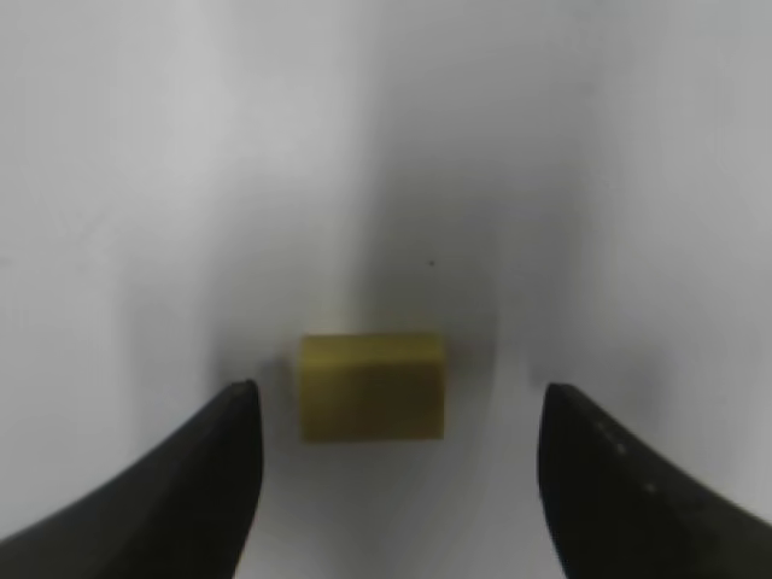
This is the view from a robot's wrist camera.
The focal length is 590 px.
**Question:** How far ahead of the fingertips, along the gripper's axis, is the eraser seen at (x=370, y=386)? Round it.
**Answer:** approx. 0.01 m

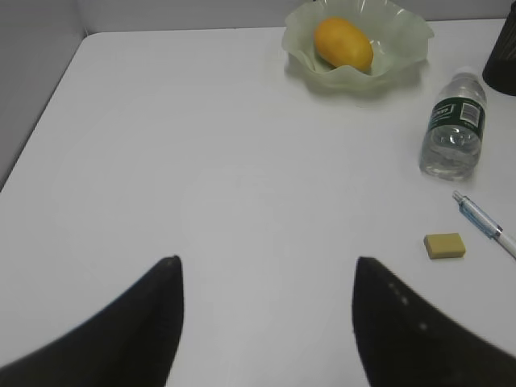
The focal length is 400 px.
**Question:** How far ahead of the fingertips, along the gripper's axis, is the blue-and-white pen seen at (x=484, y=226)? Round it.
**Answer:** approx. 0.26 m

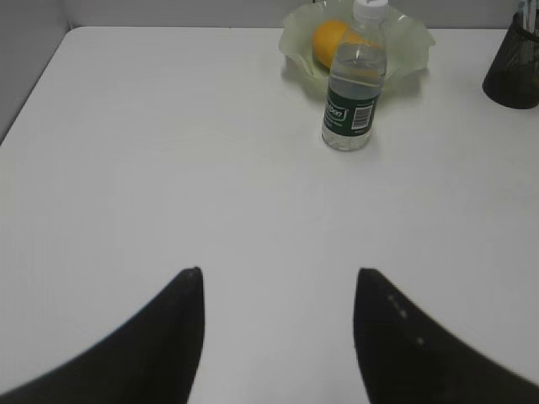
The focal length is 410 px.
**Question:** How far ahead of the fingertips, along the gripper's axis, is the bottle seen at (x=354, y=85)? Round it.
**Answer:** approx. 0.34 m

